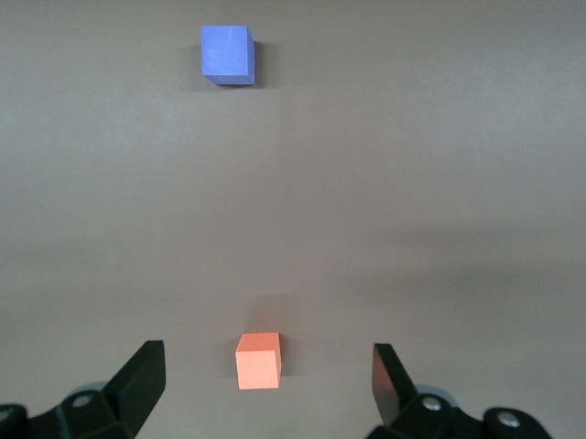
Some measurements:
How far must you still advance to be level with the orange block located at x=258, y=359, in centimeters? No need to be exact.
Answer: 35 cm
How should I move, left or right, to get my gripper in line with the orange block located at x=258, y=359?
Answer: left
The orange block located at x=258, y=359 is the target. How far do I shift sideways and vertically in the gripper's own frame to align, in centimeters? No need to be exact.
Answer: left: 4 cm; down: 19 cm
